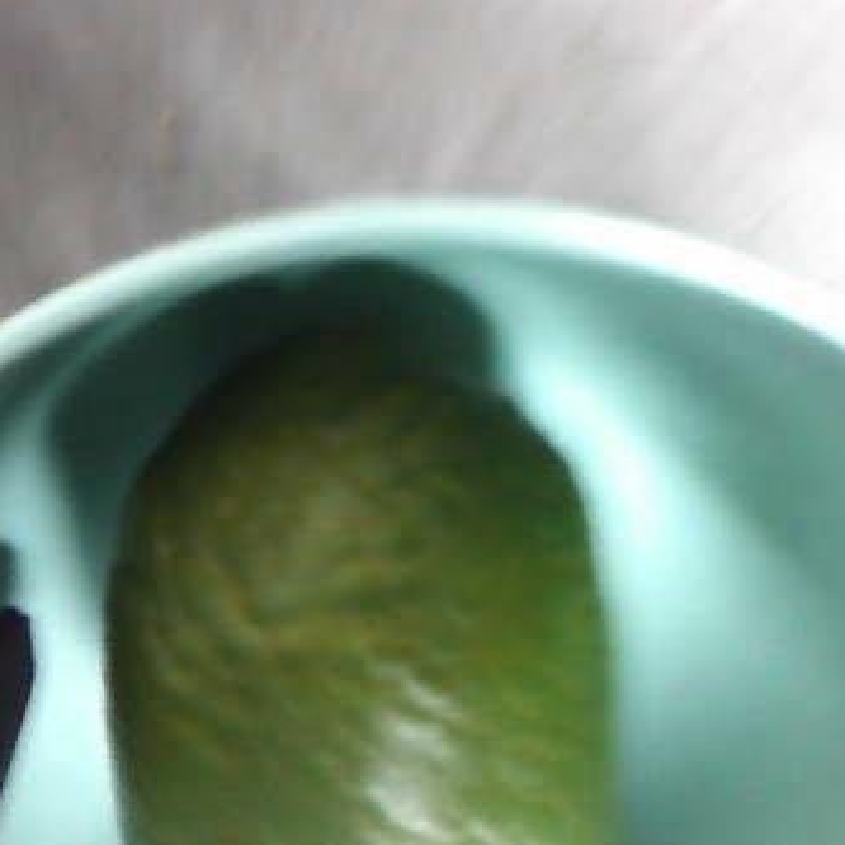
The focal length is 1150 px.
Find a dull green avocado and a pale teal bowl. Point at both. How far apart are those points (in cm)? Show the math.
Dull green avocado: at (361, 688), depth ≈ 10.5 cm
Pale teal bowl: at (747, 511), depth ≈ 14.6 cm
Gap across the image ≈ 4.7 cm
Depth gap = 14.6 − 10.5 = 4.1 cm
Distance = √(gap across the image² + depth gap²) = √(4.7² + 4.1²) = 6.2 cm
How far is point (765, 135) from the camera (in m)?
0.156
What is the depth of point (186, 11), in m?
0.141
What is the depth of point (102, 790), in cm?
15.4
